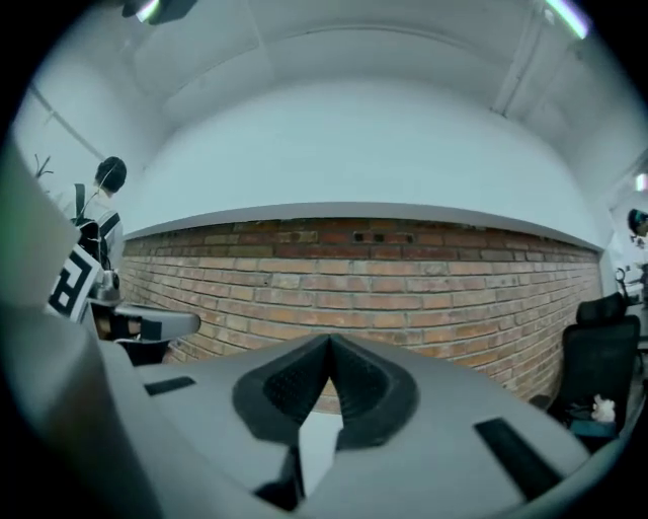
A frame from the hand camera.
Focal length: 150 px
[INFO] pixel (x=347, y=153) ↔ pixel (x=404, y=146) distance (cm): 24.0
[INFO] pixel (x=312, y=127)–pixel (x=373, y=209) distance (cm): 52.3
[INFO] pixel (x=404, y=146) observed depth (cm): 49.5
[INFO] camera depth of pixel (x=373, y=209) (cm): 47.4
